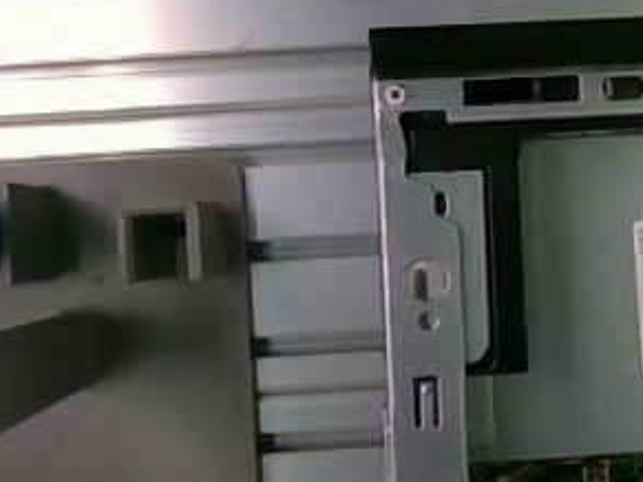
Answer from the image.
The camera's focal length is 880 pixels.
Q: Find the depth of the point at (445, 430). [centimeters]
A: 19.2 centimeters from the camera.
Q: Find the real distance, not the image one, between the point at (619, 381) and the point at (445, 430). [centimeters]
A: My estimate is 4.6 centimeters.
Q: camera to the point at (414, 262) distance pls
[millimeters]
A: Close to 192 millimeters.
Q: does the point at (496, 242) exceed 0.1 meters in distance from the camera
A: yes
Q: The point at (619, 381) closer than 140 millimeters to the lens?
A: no
